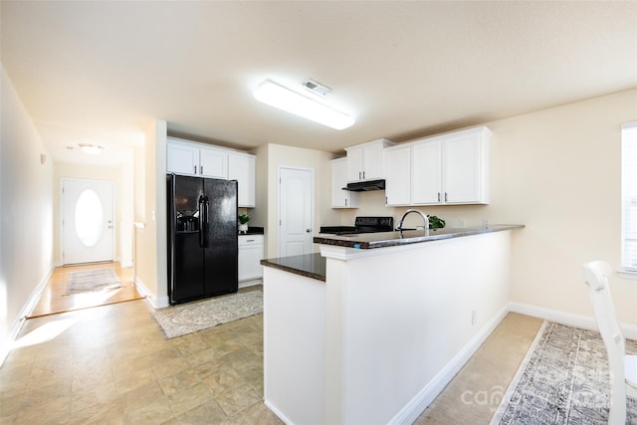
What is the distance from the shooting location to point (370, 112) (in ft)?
10.2

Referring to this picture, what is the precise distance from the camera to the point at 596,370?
79.3 inches

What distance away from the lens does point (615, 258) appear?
2637 millimetres

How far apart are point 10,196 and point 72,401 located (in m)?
2.03

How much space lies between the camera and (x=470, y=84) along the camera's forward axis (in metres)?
2.43

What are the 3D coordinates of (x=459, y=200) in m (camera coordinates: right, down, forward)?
(1.79, -0.15, 3.39)

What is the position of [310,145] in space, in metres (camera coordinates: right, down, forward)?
(-0.15, -1.18, 4.73)

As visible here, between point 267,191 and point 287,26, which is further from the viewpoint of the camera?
point 267,191

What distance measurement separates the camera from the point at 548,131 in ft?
9.86

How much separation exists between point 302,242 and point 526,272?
3281mm

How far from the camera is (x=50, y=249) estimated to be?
17.4 feet

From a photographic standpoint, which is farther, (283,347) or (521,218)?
(521,218)

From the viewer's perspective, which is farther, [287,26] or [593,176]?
[593,176]

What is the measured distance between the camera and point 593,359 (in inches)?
85.4

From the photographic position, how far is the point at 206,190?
3678 millimetres

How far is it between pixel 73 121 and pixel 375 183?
4.26 metres

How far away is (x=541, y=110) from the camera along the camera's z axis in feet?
9.96

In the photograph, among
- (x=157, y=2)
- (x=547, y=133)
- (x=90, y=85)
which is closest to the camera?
(x=157, y=2)

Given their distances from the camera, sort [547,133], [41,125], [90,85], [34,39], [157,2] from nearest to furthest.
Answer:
[157,2], [34,39], [90,85], [547,133], [41,125]

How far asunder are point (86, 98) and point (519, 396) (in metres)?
4.50

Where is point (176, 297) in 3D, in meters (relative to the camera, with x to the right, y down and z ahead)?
(-1.83, 1.09, 3.44)

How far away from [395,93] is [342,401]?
2.55 metres

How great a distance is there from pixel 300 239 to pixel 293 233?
7.6 inches
